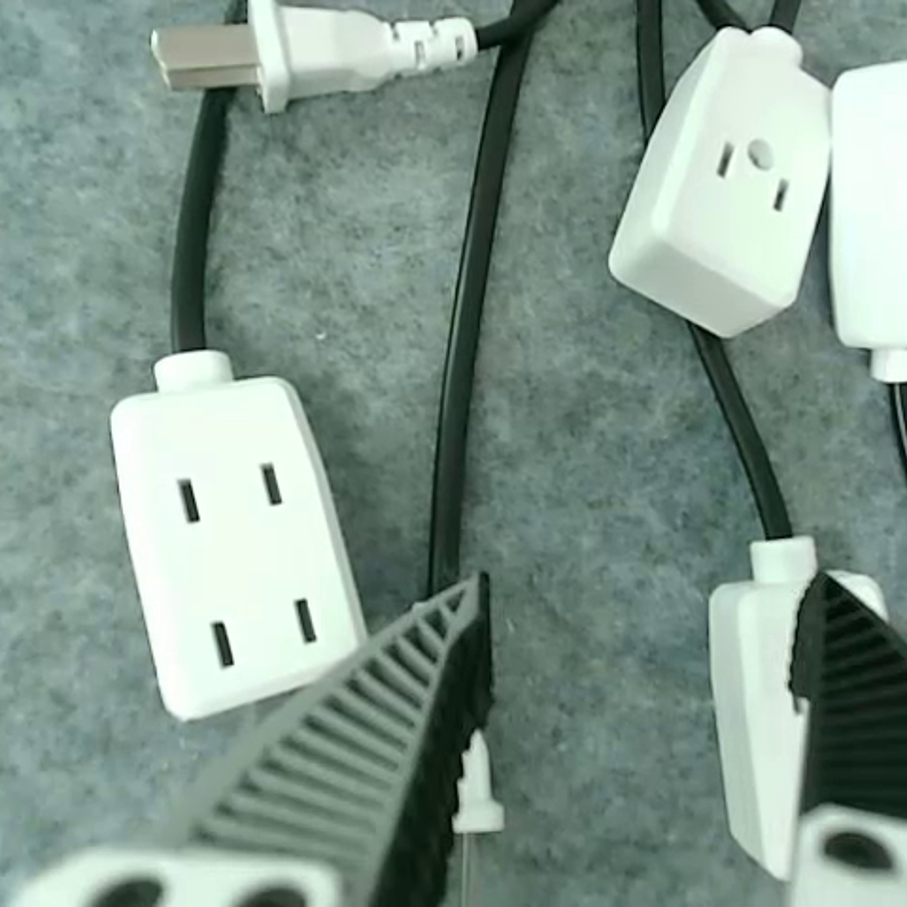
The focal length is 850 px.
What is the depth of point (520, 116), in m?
0.170
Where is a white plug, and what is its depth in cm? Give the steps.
Location: (229, 514)
Endpoints: (196, 352), (269, 694)
Apparent size = sqrt((269 - 196)**2 + (694 - 352)**2) = 350 px
Physical size ~ 5.5 cm
Depth = focal length * physical size / apparent size = 850 * 5.5 / 350 = 13.4 cm
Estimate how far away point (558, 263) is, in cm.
16.9
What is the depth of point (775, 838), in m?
0.145
